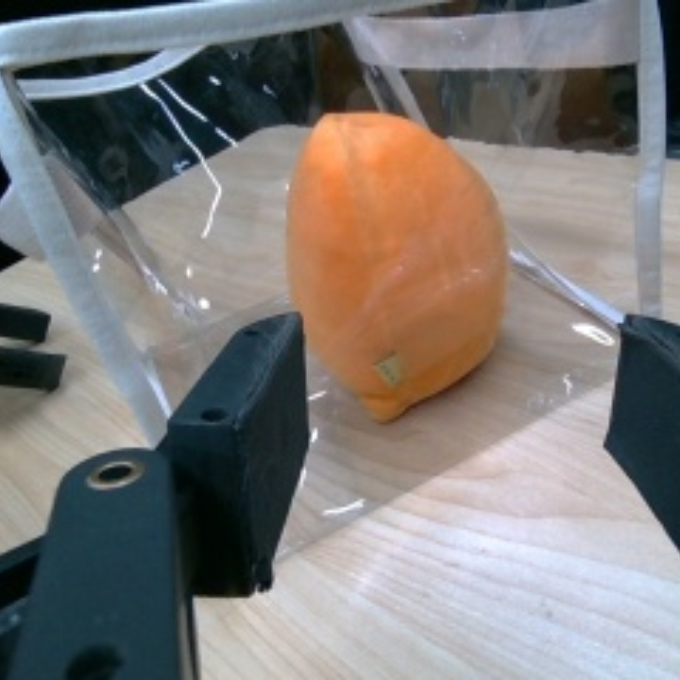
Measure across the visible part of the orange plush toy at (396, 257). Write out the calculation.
Physical span ≈ 14.4 cm
Edges: (396, 117), (396, 417)
Span in the image = 417 - 117 = 300 px
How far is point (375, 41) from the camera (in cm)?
33.4
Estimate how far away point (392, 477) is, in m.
0.29
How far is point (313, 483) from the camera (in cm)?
29.8
